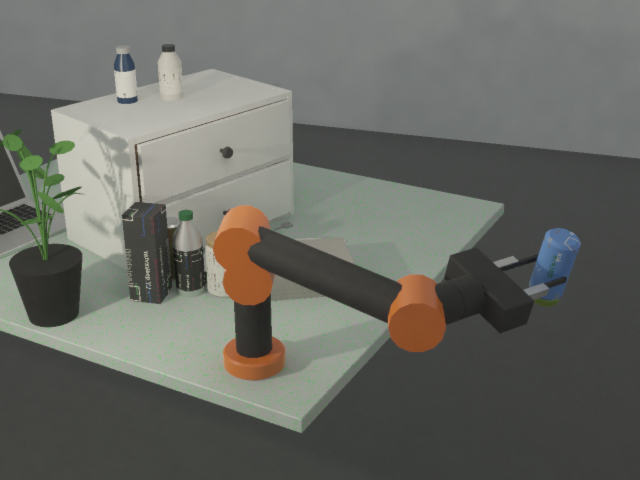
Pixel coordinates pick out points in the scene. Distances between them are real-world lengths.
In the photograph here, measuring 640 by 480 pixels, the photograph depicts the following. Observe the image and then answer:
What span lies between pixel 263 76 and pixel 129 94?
3500mm

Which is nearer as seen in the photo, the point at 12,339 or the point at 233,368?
the point at 233,368

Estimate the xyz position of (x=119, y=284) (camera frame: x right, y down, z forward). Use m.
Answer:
(-0.442, 0.098, 2.070)

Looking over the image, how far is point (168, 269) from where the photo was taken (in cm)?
201.6

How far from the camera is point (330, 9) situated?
5315mm

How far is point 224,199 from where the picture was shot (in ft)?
7.221

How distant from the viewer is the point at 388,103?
5.440 m

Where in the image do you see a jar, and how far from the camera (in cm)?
(555, 263), 160.8 cm

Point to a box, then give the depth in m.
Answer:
[147, 252], 1.941 m

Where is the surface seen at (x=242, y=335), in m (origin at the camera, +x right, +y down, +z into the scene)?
(-0.142, 0.175, 1.721)

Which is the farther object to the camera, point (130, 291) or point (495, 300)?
point (130, 291)

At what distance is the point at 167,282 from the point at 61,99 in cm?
444.1

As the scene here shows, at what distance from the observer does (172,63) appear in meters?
2.172

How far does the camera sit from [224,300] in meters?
2.004

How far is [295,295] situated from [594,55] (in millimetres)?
3502

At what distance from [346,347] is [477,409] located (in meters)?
1.341

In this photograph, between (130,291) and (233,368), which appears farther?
(130,291)

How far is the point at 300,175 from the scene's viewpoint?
8.709 feet

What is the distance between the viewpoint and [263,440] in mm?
2904
